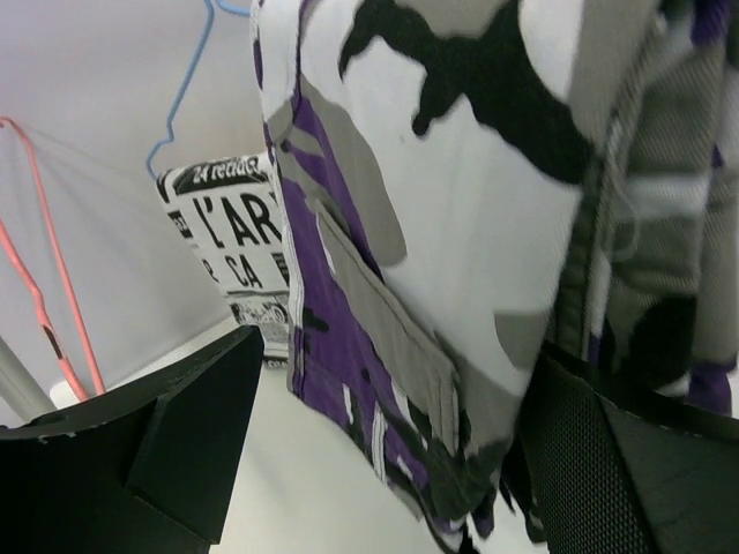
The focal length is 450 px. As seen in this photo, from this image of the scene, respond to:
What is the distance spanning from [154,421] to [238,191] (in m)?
0.34

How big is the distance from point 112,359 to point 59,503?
62.4 centimetres

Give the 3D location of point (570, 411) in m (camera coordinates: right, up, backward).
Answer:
(0.042, -0.029, -0.096)

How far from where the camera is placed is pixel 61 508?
0.06 m

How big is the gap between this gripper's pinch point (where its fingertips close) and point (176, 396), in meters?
0.07

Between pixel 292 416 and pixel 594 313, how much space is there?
17.85 inches

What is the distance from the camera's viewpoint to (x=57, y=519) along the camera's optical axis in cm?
6.2

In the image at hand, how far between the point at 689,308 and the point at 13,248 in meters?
0.60

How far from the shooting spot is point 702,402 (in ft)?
0.34

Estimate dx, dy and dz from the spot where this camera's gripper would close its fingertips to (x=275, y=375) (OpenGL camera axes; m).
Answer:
(-0.124, -0.101, -0.405)

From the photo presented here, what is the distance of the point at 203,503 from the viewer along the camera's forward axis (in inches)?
4.09

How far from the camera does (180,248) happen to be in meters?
0.59

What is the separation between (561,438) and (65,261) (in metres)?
0.58

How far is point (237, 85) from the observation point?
55.3 cm

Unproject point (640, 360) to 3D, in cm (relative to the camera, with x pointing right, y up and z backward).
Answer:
(5.9, -1.9, -10.0)

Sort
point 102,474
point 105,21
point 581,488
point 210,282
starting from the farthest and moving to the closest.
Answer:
point 210,282
point 105,21
point 581,488
point 102,474

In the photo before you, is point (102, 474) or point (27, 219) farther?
point (27, 219)

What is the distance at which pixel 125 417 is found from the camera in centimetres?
7.5

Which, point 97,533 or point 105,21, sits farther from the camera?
point 105,21

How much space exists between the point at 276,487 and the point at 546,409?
402 mm

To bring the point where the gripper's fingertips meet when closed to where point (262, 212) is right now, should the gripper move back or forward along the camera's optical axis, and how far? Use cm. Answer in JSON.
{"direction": "forward", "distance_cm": 24.9}

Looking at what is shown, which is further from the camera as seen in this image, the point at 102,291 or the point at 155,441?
the point at 102,291

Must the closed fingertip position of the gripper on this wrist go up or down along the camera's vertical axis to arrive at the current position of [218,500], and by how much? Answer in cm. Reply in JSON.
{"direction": "down", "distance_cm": 3.7}

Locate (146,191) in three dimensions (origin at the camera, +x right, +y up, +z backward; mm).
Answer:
(-276, 104, -538)

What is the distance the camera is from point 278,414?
509 millimetres

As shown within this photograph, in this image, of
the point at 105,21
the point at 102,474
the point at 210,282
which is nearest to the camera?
the point at 102,474

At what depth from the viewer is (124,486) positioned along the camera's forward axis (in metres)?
0.07
